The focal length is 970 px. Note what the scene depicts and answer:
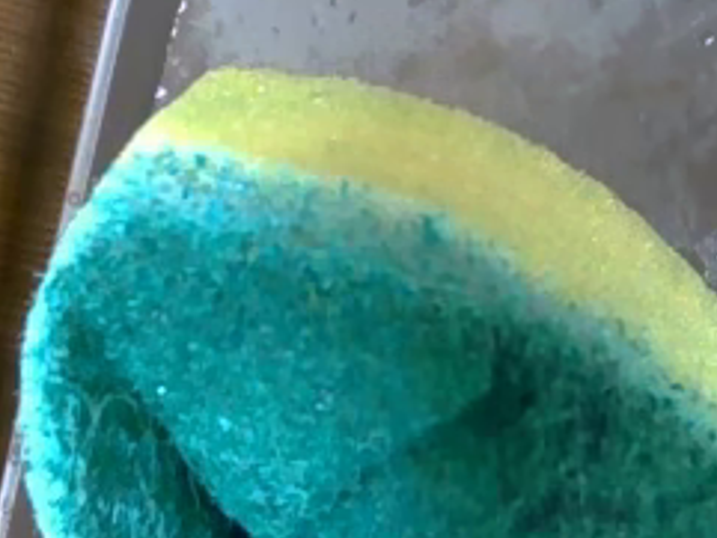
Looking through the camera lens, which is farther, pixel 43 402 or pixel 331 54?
pixel 331 54

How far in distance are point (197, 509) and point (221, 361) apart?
0.044ft

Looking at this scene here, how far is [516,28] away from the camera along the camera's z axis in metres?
0.23

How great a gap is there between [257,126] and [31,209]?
176 mm

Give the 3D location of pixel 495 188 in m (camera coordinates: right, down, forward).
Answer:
(0.010, -0.006, 0.071)

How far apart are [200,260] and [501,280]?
0.066 feet

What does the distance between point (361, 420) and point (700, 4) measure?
7.73 inches

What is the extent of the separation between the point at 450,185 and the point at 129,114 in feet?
0.55

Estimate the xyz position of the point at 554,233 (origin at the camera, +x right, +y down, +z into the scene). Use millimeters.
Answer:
(14, -2, 70)

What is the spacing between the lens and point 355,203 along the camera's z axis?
0.06 m

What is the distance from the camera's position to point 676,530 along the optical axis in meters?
0.07

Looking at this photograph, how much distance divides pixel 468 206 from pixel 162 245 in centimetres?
2.1

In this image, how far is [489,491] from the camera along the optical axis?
69 mm

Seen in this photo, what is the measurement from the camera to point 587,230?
73 millimetres

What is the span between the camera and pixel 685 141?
9.53 inches

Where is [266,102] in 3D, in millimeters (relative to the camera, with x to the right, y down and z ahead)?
(-7, -12, 73)

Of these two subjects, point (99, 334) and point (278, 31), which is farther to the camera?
point (278, 31)

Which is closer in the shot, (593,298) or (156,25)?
(593,298)

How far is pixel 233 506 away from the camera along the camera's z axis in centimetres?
7.4

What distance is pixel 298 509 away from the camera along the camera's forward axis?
7.3cm

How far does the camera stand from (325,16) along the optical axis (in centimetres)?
22.4
